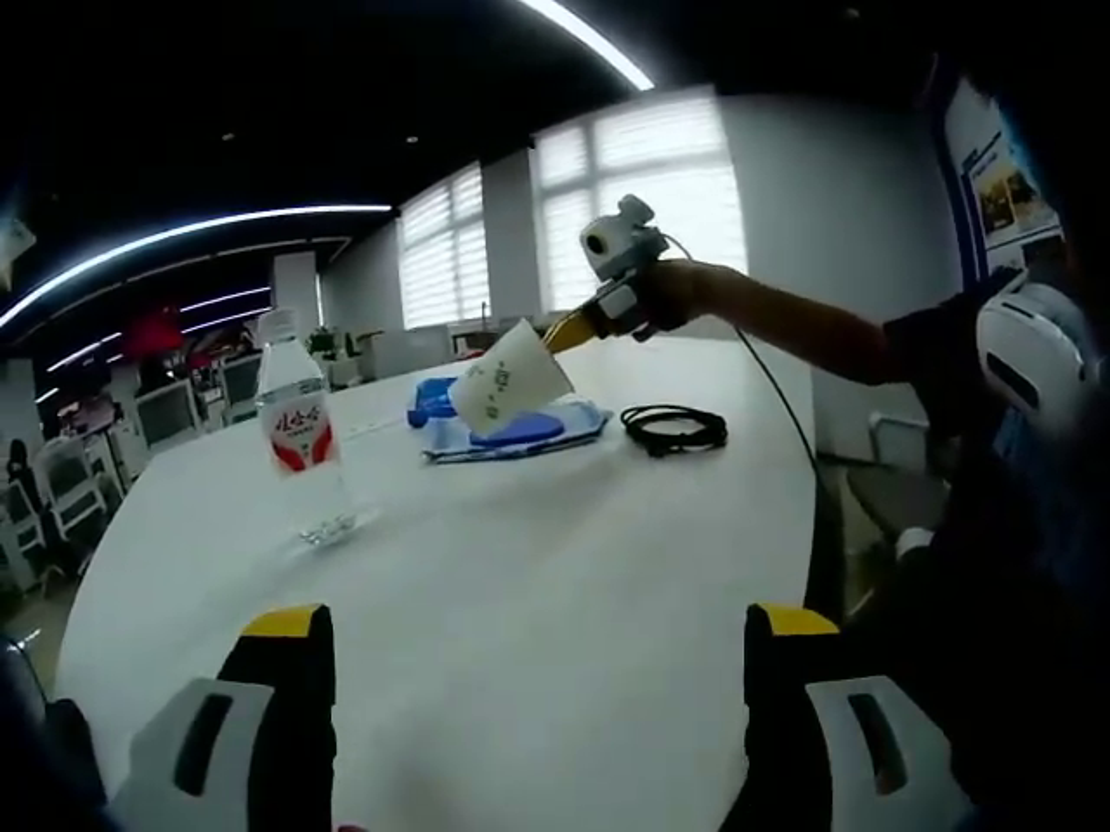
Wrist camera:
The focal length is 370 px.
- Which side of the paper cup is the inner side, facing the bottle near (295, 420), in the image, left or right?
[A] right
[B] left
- B
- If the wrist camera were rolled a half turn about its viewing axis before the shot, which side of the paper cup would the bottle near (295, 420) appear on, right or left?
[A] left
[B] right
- B
